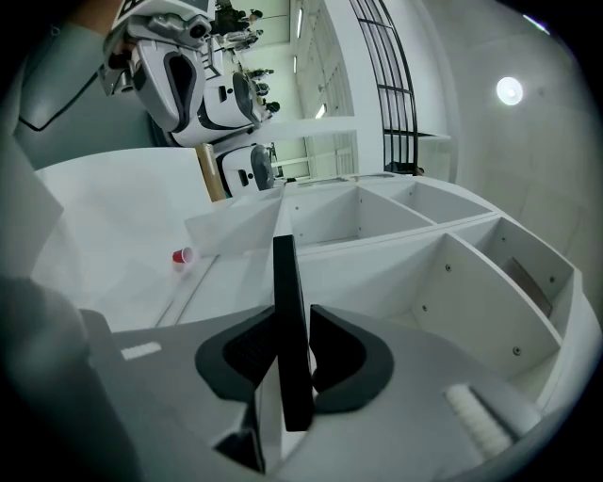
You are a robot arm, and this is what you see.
closer one? the red cup / the surface at x=285, y=138 red cup
What's the camera depth reading for the surface at x=366, y=128, in cm? 165
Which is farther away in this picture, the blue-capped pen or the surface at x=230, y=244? Not in view
What is the true 3D distance from the surface at x=293, y=127 to the surface at x=371, y=209, in cm? 182
